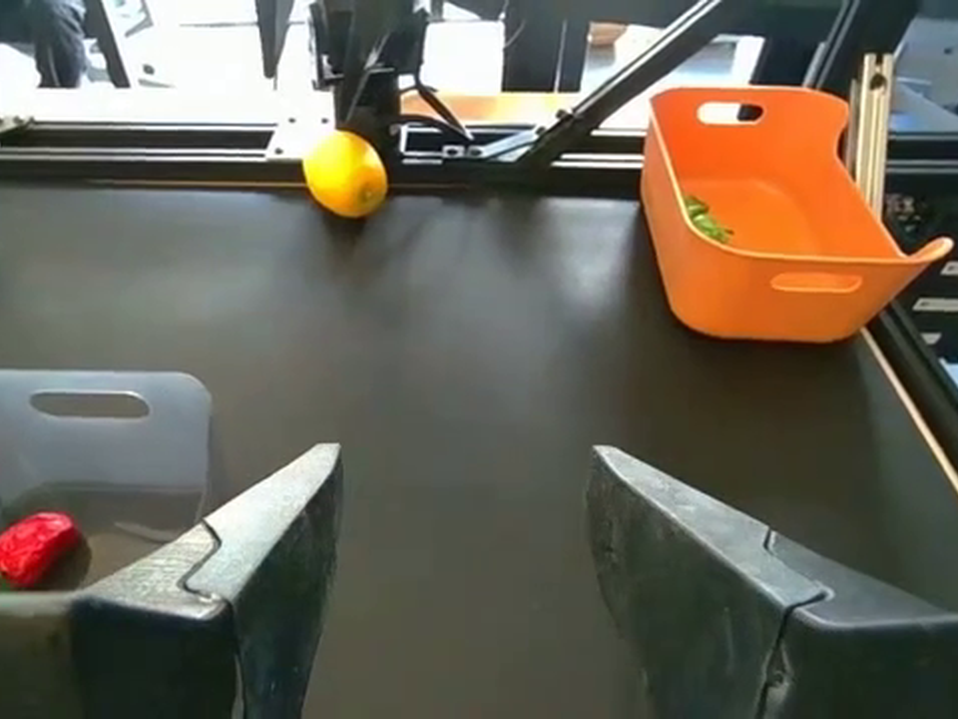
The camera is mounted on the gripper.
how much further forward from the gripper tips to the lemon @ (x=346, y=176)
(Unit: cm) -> The remaining forward travel before the fingers are even with the lemon @ (x=346, y=176) is 40.7 centimetres.
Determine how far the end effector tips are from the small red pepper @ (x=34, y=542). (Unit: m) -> Measured at the fingertips, my distance to the small red pepper @ (x=34, y=542) is 0.269 metres.
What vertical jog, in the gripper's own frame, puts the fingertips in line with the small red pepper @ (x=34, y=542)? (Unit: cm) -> The up/down move of the end effector in its own frame that lines it up with the small red pepper @ (x=34, y=542) is 12.2 centimetres down.
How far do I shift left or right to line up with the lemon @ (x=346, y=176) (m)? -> The left/right displacement of the lemon @ (x=346, y=176) relative to the tool tip is 0.057 metres left.
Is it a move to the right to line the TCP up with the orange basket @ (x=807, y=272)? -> yes
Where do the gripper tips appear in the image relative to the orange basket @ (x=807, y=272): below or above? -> The gripper tips appear below the orange basket @ (x=807, y=272) in the image.
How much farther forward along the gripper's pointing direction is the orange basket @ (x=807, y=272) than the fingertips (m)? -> For the fingertips to be even with the orange basket @ (x=807, y=272), the arm must advance 0.256 metres.
